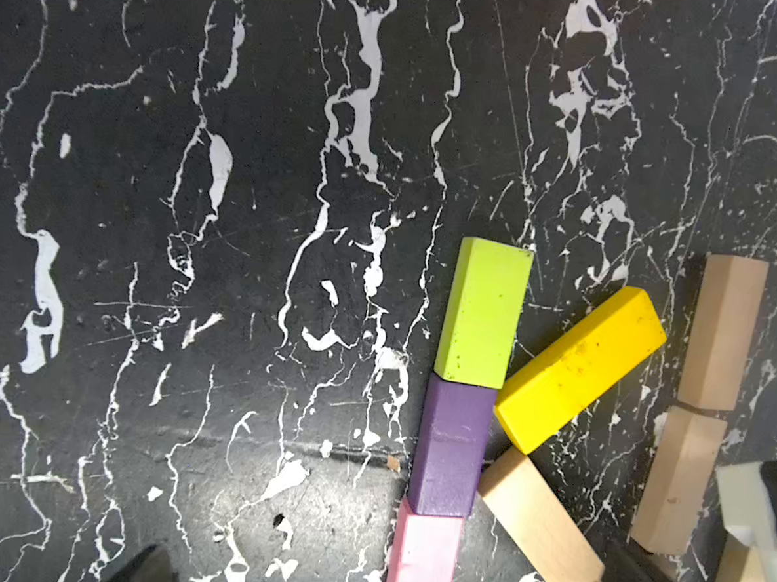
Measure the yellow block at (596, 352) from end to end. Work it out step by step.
True size ≈ 9.2 cm
Opposite edges: (504, 428), (652, 307)
Size in pixels = √((652 − 504)² + (428 − 307)²) = 191 px
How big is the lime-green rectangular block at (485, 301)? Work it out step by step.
True size ≈ 6.0 cm
Opposite edges: (466, 383), (499, 243)
Size in pixels = √((499 − 466)² + (383 − 243)²) = 144 px
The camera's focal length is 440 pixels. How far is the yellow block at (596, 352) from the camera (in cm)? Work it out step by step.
Depth = focal length × true size ÷ size in pixels = 440 × 9.2 ÷ 191 = 21.2 cm
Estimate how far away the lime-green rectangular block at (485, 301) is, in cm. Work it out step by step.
Depth = focal length × true size ÷ size in pixels = 440 × 6.0 ÷ 144 = 18.3 cm
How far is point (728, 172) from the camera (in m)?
0.229
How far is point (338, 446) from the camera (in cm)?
20.6
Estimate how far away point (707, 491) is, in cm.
26.1
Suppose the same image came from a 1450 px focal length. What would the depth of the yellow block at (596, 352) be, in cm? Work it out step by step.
Depth = focal length × true size ÷ size in pixels = 1450 × 9.2 ÷ 191 = 69.8 cm
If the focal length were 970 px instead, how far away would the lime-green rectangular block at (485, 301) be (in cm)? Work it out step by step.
Depth = focal length × true size ÷ size in pixels = 970 × 6.0 ÷ 144 = 40.4 cm
